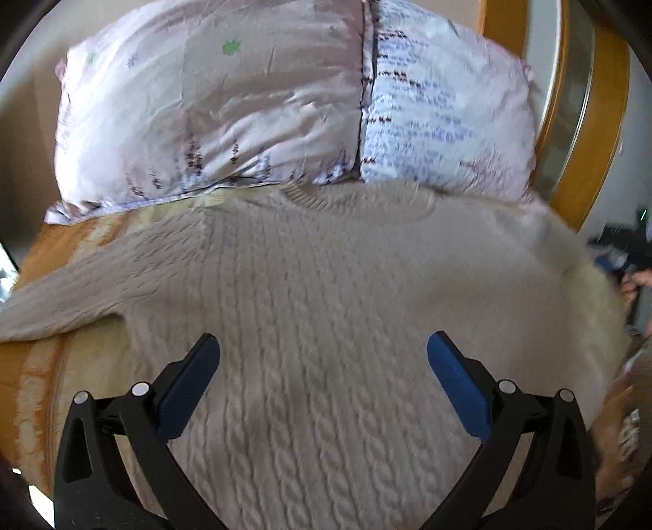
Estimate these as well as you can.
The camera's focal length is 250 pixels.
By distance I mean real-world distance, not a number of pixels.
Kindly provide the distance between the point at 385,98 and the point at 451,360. 36.2 centimetres or so.
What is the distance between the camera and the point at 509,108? That's 29.3 centimetres.
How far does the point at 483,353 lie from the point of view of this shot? 16.8 centimetres.
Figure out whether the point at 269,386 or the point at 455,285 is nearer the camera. The point at 269,386 is closer to the camera.
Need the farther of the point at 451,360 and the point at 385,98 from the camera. That's the point at 385,98.
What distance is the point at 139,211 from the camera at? Roughly 29.2 centimetres from the viewpoint.
